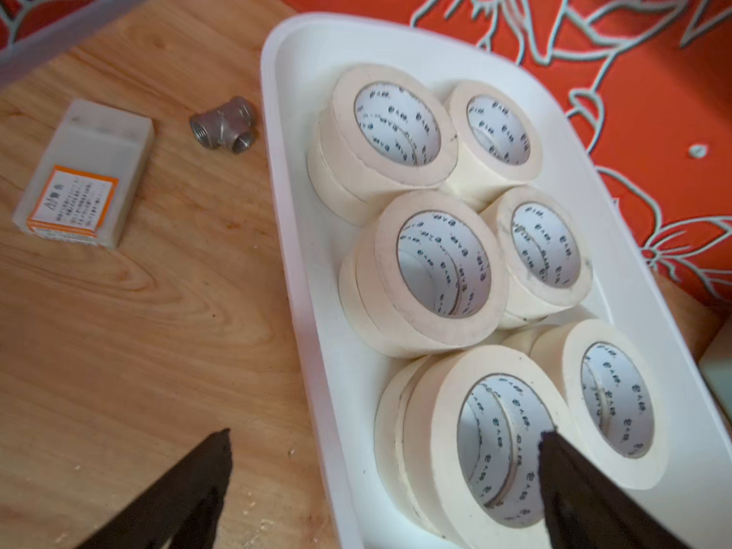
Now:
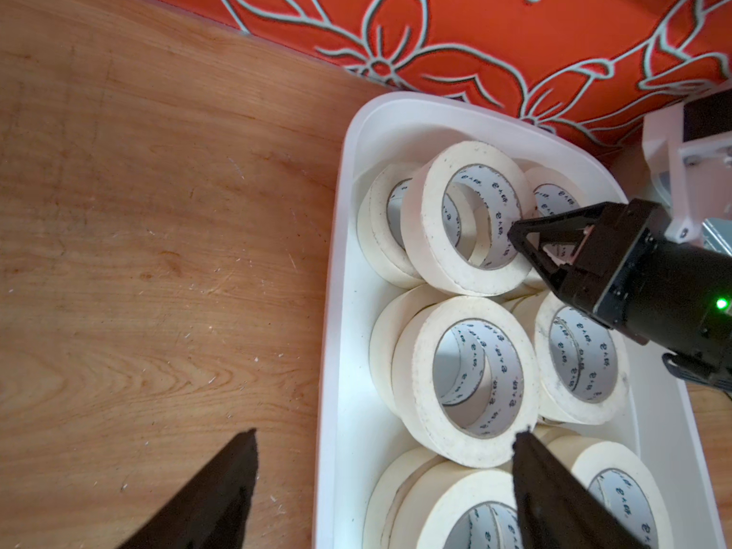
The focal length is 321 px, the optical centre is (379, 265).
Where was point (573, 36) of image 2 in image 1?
[723, 193]
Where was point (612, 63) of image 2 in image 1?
out of view
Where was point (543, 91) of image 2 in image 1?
[676, 231]
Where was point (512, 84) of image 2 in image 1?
[648, 216]
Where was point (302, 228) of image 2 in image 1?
hidden
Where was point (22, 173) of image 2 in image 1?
hidden
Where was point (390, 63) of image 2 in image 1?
hidden
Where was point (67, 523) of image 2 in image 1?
[244, 462]
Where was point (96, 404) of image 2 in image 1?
[288, 363]
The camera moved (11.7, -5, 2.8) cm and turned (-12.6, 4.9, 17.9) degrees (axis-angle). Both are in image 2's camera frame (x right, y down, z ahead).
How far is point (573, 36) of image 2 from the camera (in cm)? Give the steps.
Same point in image 1: (723, 193)
Lens distortion: small, but non-square pixels can throw off triangulation
Depth: about 36.5 cm
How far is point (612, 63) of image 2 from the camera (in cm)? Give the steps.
Same point in image 1: out of view, so can't triangulate
Depth: about 39.3 cm
